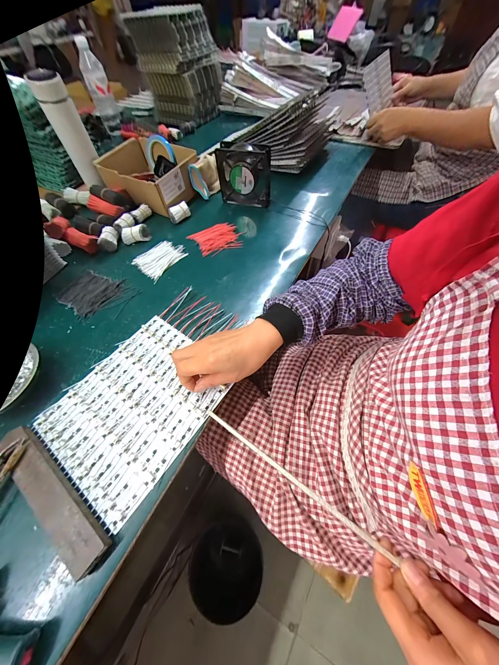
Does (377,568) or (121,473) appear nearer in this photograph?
(377,568)

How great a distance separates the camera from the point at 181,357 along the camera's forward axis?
0.29 metres

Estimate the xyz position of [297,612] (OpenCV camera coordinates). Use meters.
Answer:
(0.145, 0.855, 0.688)

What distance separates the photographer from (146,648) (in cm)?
63.9

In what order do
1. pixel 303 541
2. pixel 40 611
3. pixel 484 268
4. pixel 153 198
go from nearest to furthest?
1. pixel 484 268
2. pixel 40 611
3. pixel 303 541
4. pixel 153 198

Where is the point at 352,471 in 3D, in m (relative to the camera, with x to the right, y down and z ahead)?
(0.137, 0.184, 0.298)

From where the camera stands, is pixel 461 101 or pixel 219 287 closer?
pixel 219 287

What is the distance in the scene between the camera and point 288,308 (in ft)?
1.00

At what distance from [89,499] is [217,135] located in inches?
46.40

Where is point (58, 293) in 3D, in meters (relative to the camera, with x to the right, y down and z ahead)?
(-0.385, -0.079, 0.453)

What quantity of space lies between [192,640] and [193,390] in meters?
0.89

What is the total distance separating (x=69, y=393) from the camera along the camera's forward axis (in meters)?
0.34

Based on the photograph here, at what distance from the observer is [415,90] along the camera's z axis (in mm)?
764

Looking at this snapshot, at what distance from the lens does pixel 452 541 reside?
0.16m

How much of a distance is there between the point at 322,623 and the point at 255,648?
20.6cm

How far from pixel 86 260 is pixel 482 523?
69.0cm

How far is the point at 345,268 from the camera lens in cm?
33.4

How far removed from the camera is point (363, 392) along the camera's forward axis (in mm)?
317

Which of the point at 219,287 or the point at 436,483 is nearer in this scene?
the point at 436,483

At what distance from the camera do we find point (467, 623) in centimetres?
18.0

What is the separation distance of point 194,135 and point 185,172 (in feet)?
1.58

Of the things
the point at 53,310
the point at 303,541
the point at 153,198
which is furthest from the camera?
the point at 153,198

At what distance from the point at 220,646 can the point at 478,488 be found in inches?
38.57
